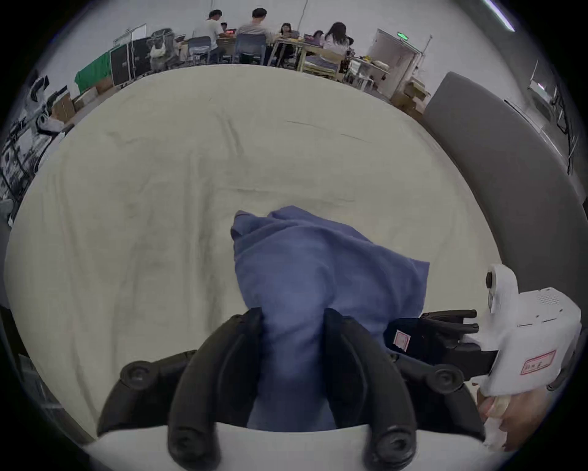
Operator: what depth is the spot at (348, 95) at
Robot: 23.2 in
Operator: What's the camera depth reading for the spot at (353, 197)?
Robot: 9.6 in
Operator: Which is nearer in depth, the spot at (374, 103) or the spot at (337, 130)?
Robot: the spot at (337, 130)
Operator: What's the spatial distance between the spot at (230, 272) and the spot at (337, 130)?
Robot: 14.4 in
Operator: The spot at (386, 279) — depth?
Robot: 6.1 in
Operator: Checking: how far is the spot at (174, 309) from my camera right now?
Robot: 5.0 in
